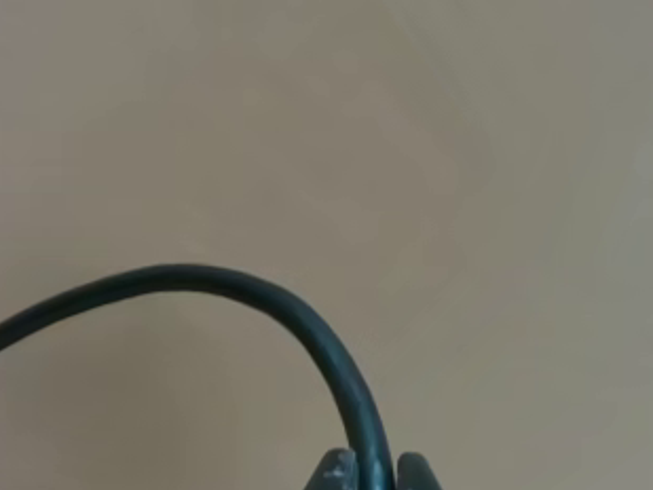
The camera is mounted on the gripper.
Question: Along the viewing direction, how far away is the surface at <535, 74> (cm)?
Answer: Maybe 21.5 cm.

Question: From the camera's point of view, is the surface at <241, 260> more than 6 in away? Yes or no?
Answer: yes

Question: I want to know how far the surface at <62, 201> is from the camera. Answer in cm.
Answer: It's 22.6 cm away.

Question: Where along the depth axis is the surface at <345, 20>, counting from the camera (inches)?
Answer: Looks like 7.8 in.

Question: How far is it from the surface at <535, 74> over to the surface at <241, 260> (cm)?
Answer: Close to 11.9 cm.

